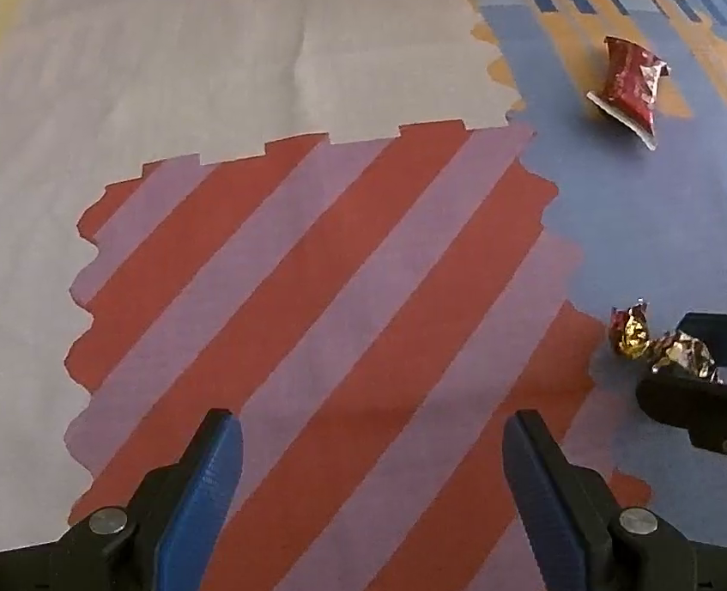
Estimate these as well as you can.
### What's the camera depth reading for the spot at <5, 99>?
Roughly 22.0 cm.

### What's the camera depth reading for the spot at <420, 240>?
Roughly 17.6 cm.

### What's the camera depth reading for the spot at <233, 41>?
Roughly 22.1 cm.

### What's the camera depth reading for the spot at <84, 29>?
Roughly 23.7 cm.

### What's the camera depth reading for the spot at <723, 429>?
Roughly 11.1 cm.

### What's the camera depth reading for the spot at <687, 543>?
Roughly 6.5 cm.

